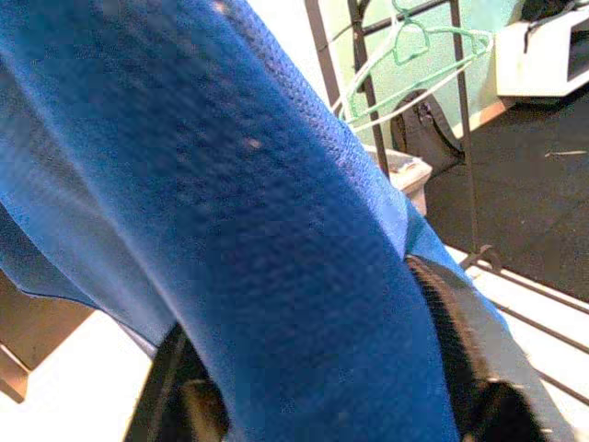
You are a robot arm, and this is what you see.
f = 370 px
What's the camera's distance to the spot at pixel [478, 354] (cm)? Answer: about 6.8 centimeters
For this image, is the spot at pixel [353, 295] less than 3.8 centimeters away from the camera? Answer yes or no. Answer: no
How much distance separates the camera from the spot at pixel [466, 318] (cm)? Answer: about 7.4 centimeters
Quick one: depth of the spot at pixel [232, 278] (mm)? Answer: about 60 millimeters
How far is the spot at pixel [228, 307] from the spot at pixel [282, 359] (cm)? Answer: about 1.2 centimeters
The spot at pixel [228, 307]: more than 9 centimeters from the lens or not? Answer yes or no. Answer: no
